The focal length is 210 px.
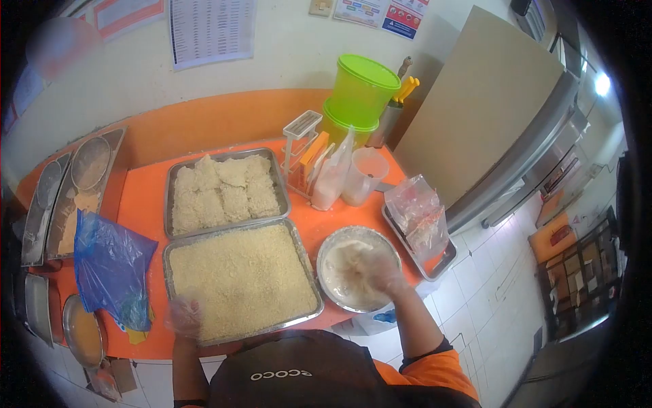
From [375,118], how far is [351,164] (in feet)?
0.665

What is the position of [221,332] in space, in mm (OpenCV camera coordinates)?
(-214, 302, 384)

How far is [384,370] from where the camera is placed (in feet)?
0.732

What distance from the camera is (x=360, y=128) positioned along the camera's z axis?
66.5cm

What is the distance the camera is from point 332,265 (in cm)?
54.1

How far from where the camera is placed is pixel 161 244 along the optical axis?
490 millimetres

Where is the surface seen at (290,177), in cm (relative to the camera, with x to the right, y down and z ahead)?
(-6.9, -8.0, 65.2)

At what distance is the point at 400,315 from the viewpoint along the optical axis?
0.360 meters

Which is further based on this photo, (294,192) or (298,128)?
(294,192)

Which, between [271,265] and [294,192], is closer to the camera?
[271,265]

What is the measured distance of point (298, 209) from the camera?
641mm

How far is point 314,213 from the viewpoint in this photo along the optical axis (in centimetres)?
64.9

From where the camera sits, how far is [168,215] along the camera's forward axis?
50.7 centimetres

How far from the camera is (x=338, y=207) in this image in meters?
0.680

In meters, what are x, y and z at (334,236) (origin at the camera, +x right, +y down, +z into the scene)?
(0.058, 0.090, 0.547)

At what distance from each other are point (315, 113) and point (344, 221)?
13.82 inches

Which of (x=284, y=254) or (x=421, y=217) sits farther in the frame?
(x=421, y=217)

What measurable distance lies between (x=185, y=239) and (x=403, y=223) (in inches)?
24.41

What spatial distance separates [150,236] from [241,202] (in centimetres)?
32.5

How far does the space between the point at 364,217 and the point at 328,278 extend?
0.265 metres

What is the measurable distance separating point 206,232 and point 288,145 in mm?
321
